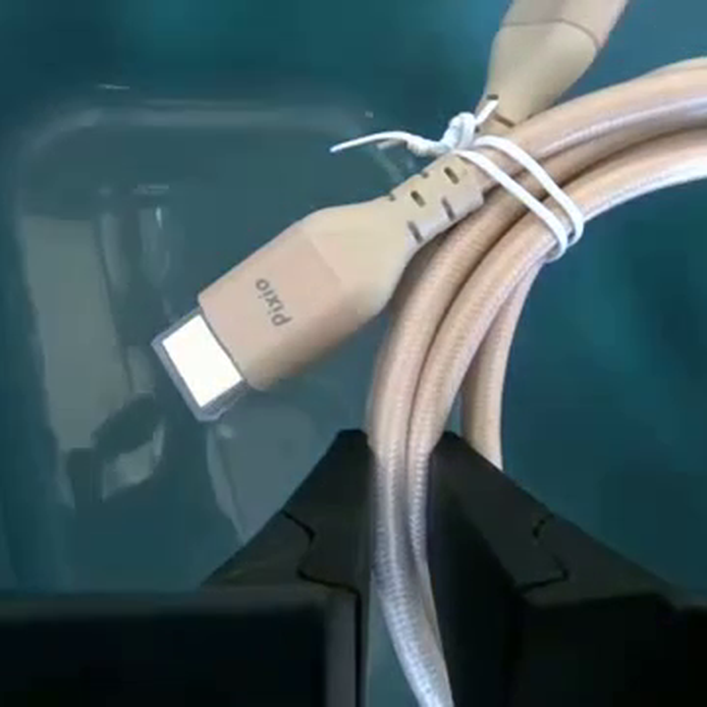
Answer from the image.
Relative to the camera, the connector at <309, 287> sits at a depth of 9.8 centimeters.
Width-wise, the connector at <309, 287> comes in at 1.9 centimeters.
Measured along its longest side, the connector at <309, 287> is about 5.8 centimeters.
